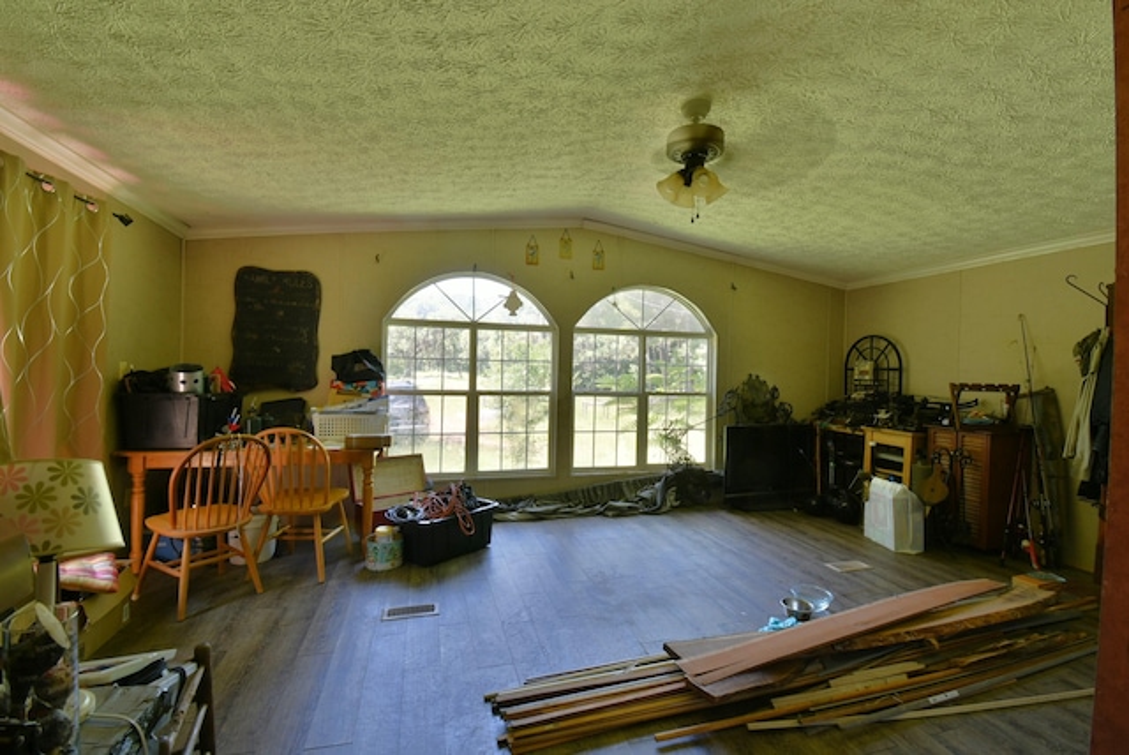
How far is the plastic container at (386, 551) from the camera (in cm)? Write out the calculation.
Edges: (383, 525), (383, 571)
Physical size ≈ 29.1 cm
Apparent size = 571 − 525 = 46 px
Focal length ≈ 520 px
Distance from the camera = focal length × physical size ÷ apparent size = 520 × 29.1 ÷ 46 = 329.0 cm
